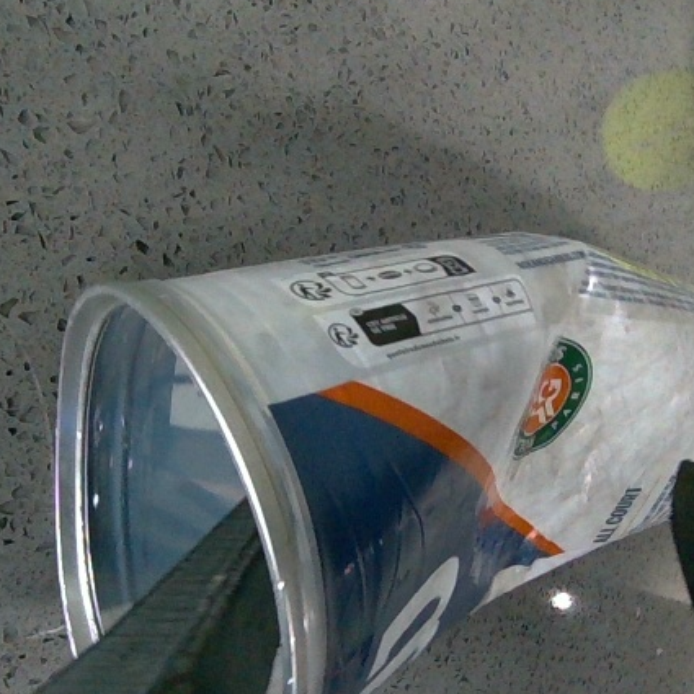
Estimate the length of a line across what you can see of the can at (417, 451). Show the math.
Physical span ≈ 6.7 cm
Opposite edges: (389, 248), (442, 628)
Apparent span = √((442 − 389)² + (628 − 248)²) = 384 px
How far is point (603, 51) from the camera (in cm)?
26.5
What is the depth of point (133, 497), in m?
0.123
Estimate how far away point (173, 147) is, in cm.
13.5
